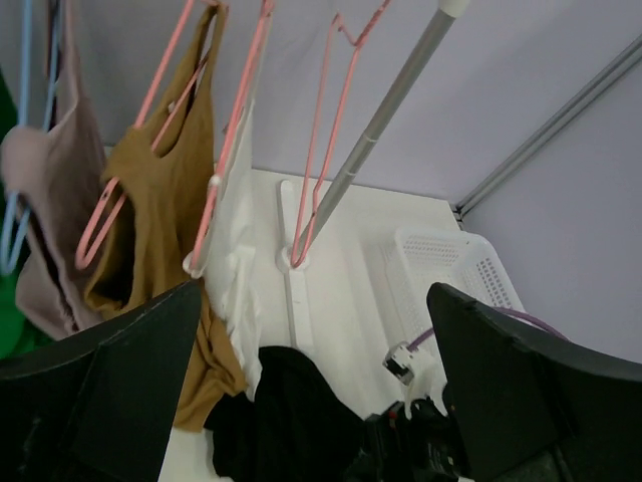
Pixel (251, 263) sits 60cm from the camera.
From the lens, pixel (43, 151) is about 25cm away.
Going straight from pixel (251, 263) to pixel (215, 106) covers 29cm.
